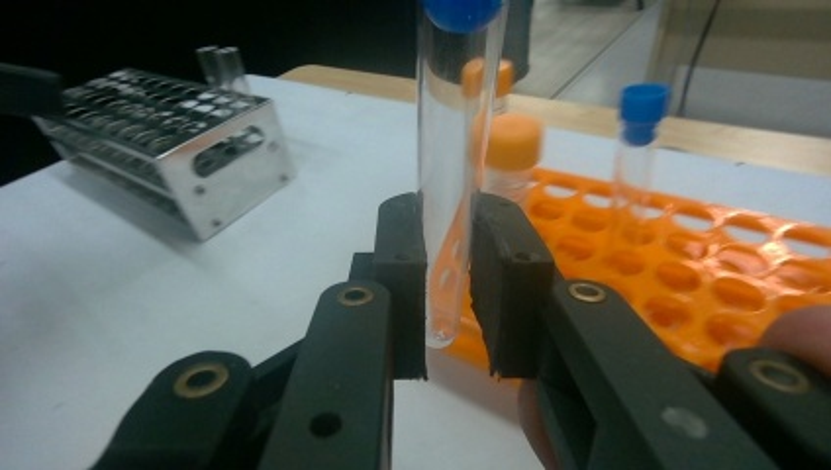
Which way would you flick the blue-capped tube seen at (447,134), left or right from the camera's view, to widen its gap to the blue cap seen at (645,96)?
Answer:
Left.
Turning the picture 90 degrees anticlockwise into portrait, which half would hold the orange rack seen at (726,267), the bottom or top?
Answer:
Top.
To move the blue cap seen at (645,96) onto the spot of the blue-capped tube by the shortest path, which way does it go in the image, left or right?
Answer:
Left.
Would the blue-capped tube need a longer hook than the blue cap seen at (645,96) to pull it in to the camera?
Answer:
No.
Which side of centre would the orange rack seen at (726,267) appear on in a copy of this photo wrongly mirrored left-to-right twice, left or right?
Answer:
Right.
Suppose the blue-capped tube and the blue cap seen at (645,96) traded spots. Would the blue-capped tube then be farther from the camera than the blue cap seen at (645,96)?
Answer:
Yes.
